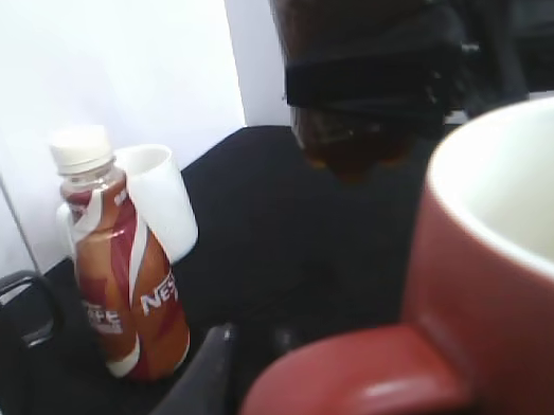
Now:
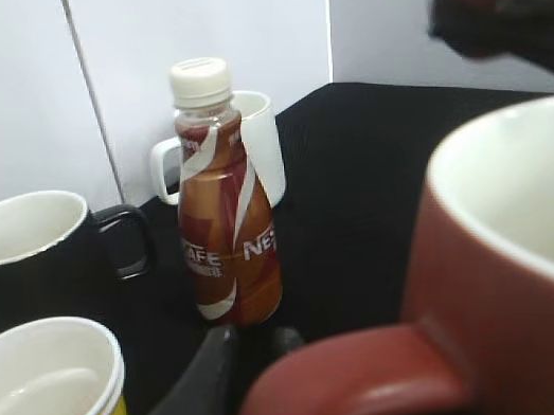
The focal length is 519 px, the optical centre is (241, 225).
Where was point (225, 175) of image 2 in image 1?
[115, 233]
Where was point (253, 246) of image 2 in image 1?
[151, 299]
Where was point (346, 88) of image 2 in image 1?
[260, 132]
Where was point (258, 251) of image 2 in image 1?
[157, 303]
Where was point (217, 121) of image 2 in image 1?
[103, 183]
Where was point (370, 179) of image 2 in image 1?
[276, 219]
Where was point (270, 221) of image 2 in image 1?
[168, 272]
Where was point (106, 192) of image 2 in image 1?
[16, 255]
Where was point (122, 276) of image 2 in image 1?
[27, 343]
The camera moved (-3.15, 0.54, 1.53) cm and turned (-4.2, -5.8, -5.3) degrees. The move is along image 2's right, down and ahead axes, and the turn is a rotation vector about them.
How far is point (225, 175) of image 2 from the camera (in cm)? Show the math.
Same point in image 1: (115, 233)
Lens distortion: small
Corrected for the turn = (115, 233) rotated by (4.2, 5.8, 5.3) degrees = (171, 186)
Shift in x = 171 - 225 = -54 px
Pixels from centre = 171 - 241 = -70 px
Depth = (focal length × move right - pixels from centre × move ahead) / shift = (519 × (-3.15) - (-70) × 1.53) / (-54) = (-1634.85 - (-107.1)) / (-54) = -1527.75 / (-54) = 28.3 cm
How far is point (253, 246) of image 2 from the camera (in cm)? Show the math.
Same point in image 1: (151, 299)
Lens distortion: small
Corrected for the turn = (151, 299) rotated by (4.2, 5.8, 5.3) degrees = (200, 254)
Shift in x = 200 - 253 = -53 px
Pixels from centre = 200 - 241 = -41 px
Depth = (focal length × move right - pixels from centre × move ahead) / shift = (519 × (-3.15) - (-41) × 1.53) / (-53) = (-1634.85 - (-62.73)) / (-53) = -1572.12 / (-53) = 29.7 cm
